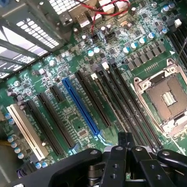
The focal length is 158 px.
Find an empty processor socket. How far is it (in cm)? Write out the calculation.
Pixel: (168, 97)
Edges: (159, 81), (178, 116)
Apparent size = √((178 − 159)² + (116 − 81)²) = 40 px
Physical size ≈ 5.8 cm
Distance = focal length × physical size ÷ apparent size = 158 × 5.8 ÷ 40 = 22.9 cm
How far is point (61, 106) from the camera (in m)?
0.229
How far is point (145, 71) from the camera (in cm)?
23.0
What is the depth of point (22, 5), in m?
0.117
